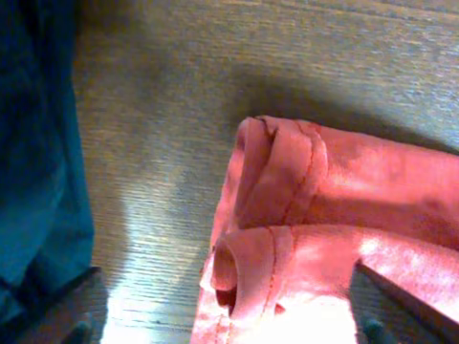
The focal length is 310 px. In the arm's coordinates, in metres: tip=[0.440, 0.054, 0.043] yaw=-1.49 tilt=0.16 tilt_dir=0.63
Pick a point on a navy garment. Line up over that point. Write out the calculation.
Navy garment: pixel (10, 224)
Spot straight below the gripper: (227, 282)
Error right in the picture ≈ -0.082 m
Error up in the picture ≈ 0.008 m
Picture right, in the arm's axes = (cos(yaw), sin(yaw)) = (cos(-1.49), sin(-1.49)) = (0.081, -0.997)
Picture up, in the arm's axes = (-sin(yaw), cos(yaw)) = (0.997, 0.081)
Move = error right * picture right + error up * picture up = -0.082 * (0.081, -0.997) + 0.008 * (0.997, 0.081) = (0.001, 0.082) m
New position = tip + move = (0.440, 0.054) + (0.001, 0.082) = (0.441, 0.136) m
Distance to move = sqrt(0.001^2 + 0.082^2) = 0.082 m
Already lined up (within 0.02 m)? 0.082 >= 0.02, so no
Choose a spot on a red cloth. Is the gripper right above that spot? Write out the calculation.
Red cloth: pixel (338, 197)
Spot straight below the gripper: (227, 282)
Error right in the picture ≈ 0.036 m
Error up in the picture ≈ 0.022 m
Picture right, in the arm's axes = (cos(yaw), sin(yaw)) = (cos(-1.49), sin(-1.49)) = (0.081, -0.997)
Picture up, in the arm's axes = (-sin(yaw), cos(yaw)) = (0.997, 0.081)
Move = error right * picture right + error up * picture up = 0.036 * (0.081, -0.997) + 0.022 * (0.997, 0.081) = (0.025, -0.034) m
New position = tip + move = (0.440, 0.054) + (0.025, -0.034) = (0.465, 0.020) m
Distance to move = sqrt(0.025^2 + (-0.034)^2) = 0.042 m
Lined up (within 0.02 m)? 0.042 >= 0.02, so no
